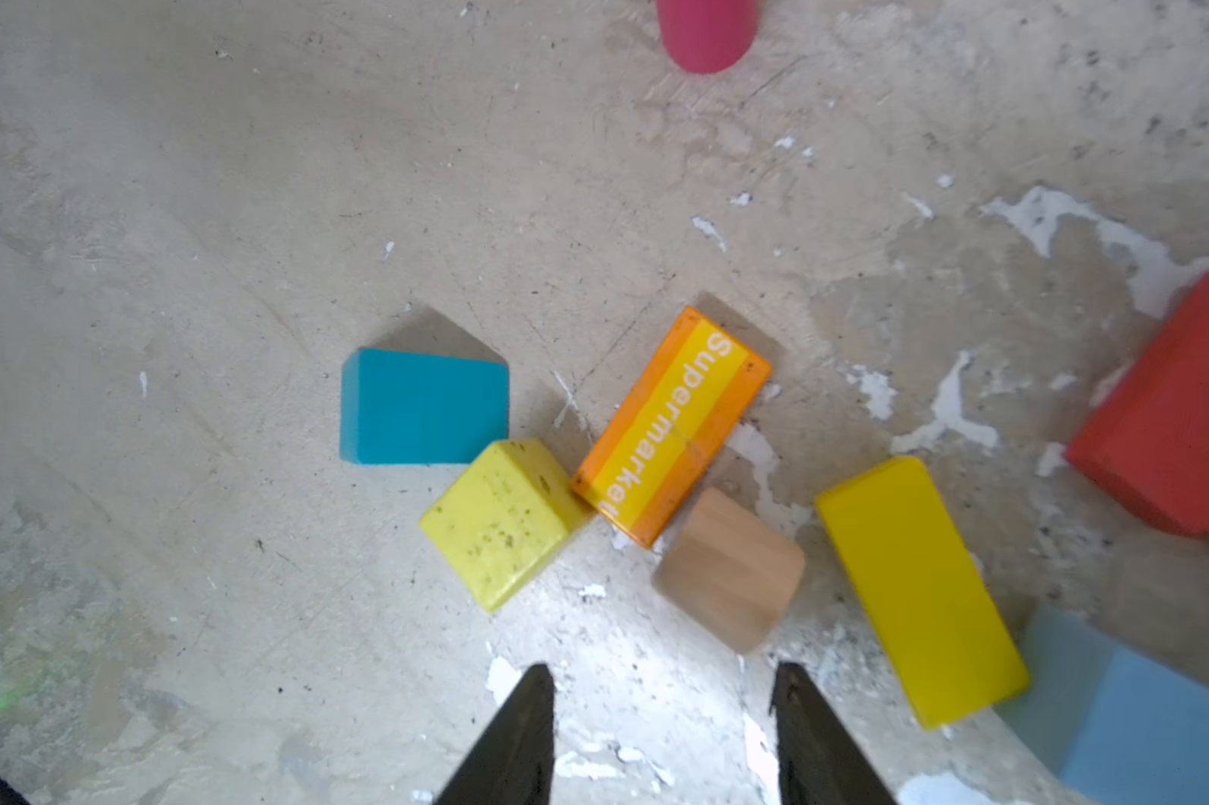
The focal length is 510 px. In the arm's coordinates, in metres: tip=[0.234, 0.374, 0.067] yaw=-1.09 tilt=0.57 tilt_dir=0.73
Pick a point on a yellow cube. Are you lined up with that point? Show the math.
Yellow cube: at (501, 530)
Going straight down, the gripper lands at: (687, 604)
Error right in the image ≈ -0.043 m
Error up in the image ≈ 0.024 m
Image right, in the arm's axes = (cos(yaw), sin(yaw)) = (cos(-1.09), sin(-1.09)) = (0.462, -0.887)
Image up, in the arm's axes = (-sin(yaw), cos(yaw)) = (0.887, 0.462)
Move = error right × image right + error up × image up = -0.043 × (0.462, -0.887) + 0.024 × (0.887, 0.462) = (0.001, 0.049) m
Target = tip + move = (0.234, 0.374) + (0.001, 0.049) = (0.235, 0.423) m
Length of the move = √(0.001² + 0.049²) = 0.049 m
Lined up (within 0.02 m)? 0.049 ≥ 0.02, so no
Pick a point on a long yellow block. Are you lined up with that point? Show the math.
Long yellow block: at (920, 589)
Going straight down, the gripper lands at: (687, 604)
Error right in the image ≈ 0.060 m
Error up in the image ≈ 0.009 m
Image right, in the arm's axes = (cos(yaw), sin(yaw)) = (cos(-1.09), sin(-1.09)) = (0.462, -0.887)
Image up, in the arm's axes = (-sin(yaw), cos(yaw)) = (0.887, 0.462)
Move = error right × image right + error up × image up = 0.060 × (0.462, -0.887) + 0.009 × (0.887, 0.462) = (0.036, -0.049) m
Target = tip + move = (0.234, 0.374) + (0.036, -0.049) = (0.270, 0.325) m
Length of the move = √(0.036² + (-0.049)²) = 0.061 m
Lined up (within 0.02 m)? 0.061 ≥ 0.02, so no
